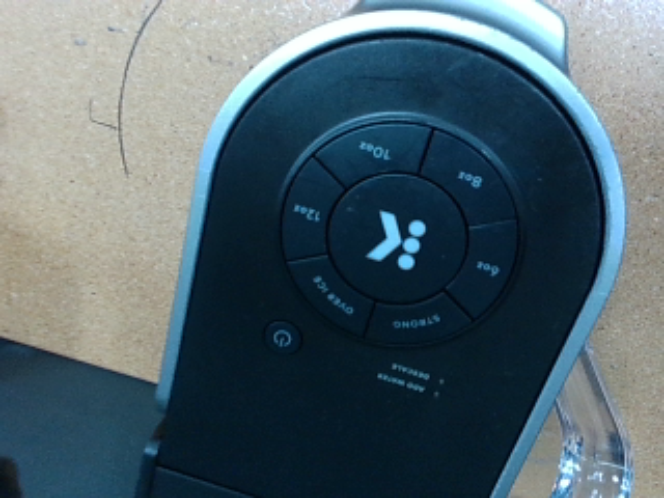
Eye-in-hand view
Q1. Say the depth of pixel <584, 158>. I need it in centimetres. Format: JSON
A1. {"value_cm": 16.2}

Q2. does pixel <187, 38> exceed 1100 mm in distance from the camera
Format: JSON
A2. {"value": false}

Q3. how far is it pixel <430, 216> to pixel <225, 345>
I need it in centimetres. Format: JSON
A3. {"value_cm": 7.7}

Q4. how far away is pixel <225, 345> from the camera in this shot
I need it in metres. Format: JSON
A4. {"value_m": 0.200}

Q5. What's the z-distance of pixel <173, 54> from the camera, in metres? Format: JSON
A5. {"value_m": 0.480}

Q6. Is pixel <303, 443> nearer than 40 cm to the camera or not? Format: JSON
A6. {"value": true}

